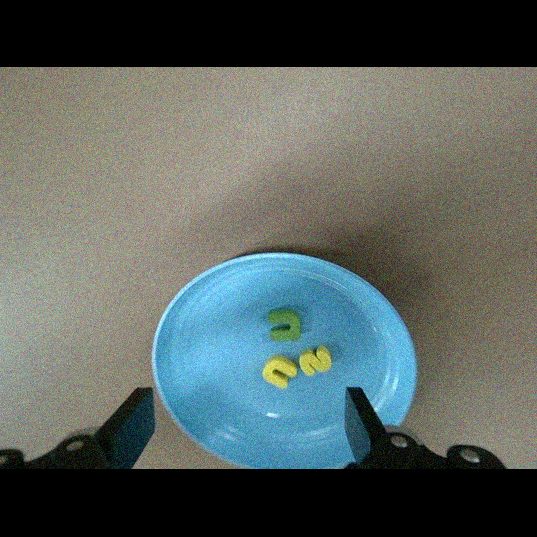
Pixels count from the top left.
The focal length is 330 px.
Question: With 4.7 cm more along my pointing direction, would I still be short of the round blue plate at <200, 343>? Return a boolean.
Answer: True

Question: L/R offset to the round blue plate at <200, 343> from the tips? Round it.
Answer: Left 5 cm

